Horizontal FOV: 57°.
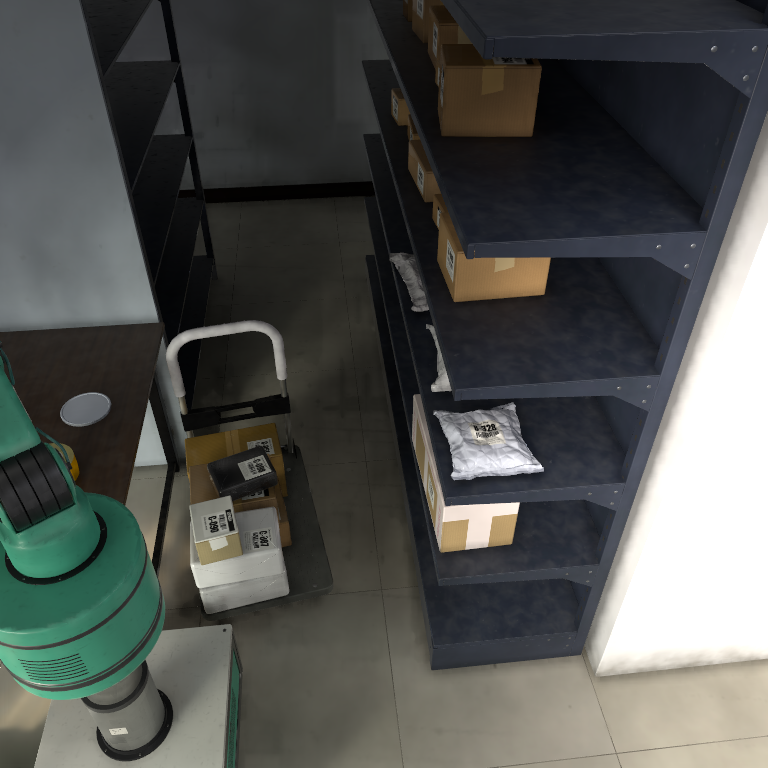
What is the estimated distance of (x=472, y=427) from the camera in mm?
1916

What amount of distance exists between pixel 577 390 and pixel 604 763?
1.256 metres

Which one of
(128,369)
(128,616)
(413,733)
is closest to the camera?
(128,616)

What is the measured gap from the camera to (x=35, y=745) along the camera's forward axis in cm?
216.6

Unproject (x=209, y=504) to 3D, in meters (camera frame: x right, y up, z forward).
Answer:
(-0.542, -0.374, 2.208)

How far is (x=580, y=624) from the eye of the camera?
2.262 m

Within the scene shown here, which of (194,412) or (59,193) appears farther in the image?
(194,412)

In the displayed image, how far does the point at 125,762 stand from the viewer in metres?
1.825

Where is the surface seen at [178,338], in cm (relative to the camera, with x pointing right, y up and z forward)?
(-69.4, 15.4, 240.2)

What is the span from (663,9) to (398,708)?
201.2cm

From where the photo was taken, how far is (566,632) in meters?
2.291

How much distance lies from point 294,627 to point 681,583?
1271mm

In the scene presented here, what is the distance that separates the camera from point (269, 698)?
7.472 feet

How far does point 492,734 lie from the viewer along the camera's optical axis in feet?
7.189

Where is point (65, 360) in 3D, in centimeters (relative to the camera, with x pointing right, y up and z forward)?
(-108.1, 8.0, 241.3)

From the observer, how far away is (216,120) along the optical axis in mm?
4630

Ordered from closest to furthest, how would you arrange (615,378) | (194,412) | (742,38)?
(742,38) → (615,378) → (194,412)

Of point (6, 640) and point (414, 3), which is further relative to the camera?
point (414, 3)

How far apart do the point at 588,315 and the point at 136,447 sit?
133.3 centimetres

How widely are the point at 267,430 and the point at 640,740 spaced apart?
1.609 metres

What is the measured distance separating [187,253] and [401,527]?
1.691m

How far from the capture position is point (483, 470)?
1836 millimetres
